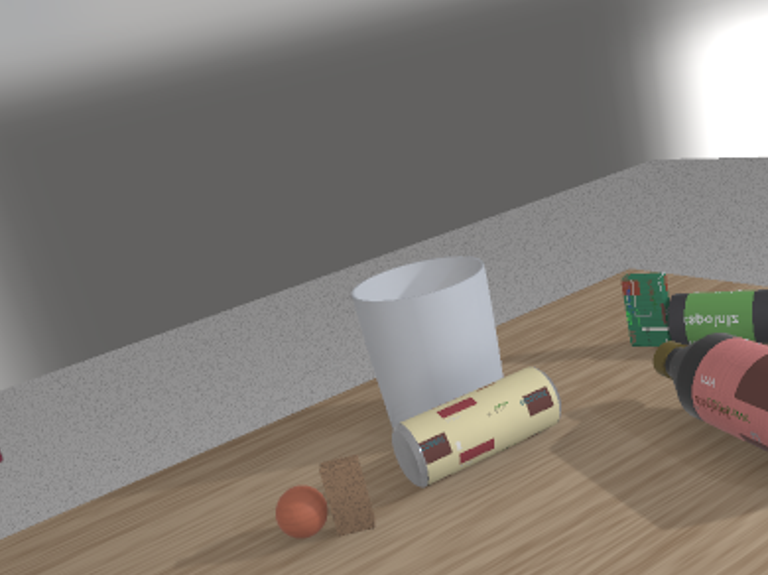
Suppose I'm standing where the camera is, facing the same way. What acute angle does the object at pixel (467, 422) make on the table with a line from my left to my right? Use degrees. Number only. 25
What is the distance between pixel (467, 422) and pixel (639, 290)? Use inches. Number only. 10.0
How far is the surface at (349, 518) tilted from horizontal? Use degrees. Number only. 90
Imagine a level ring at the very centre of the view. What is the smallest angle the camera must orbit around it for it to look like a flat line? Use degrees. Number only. 14
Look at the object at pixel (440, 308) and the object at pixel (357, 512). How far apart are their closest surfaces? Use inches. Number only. 4.4
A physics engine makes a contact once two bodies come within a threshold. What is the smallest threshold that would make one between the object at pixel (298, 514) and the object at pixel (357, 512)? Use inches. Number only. 0.2
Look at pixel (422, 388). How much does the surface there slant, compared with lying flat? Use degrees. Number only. 87
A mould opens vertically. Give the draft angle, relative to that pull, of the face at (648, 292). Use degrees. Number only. 0
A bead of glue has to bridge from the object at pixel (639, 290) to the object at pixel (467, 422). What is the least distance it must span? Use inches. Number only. 6.2
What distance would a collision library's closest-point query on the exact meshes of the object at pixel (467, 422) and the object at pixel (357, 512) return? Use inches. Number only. 1.7
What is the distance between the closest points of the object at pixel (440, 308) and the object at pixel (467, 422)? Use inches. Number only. 0.3
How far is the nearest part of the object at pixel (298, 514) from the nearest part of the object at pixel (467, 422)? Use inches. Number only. 2.7
